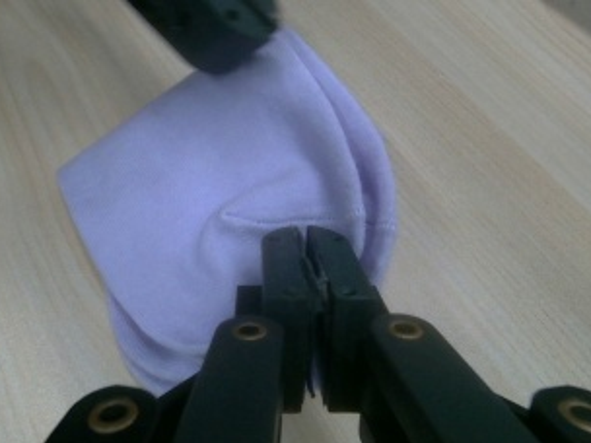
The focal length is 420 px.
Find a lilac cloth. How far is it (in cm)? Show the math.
Position in the image: (249, 156)
Edge pixels: (100, 273), (376, 130)
Span in the image = sqrt((376 - 100)**2 + (273 - 130)**2) = 311 px
True span ~ 7.9 cm
Distance = focal length * true span / span in the image = 420 * 7.9 / 311 = 10.7 cm
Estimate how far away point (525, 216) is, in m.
0.131
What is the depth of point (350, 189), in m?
0.098
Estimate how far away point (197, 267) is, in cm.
10.1
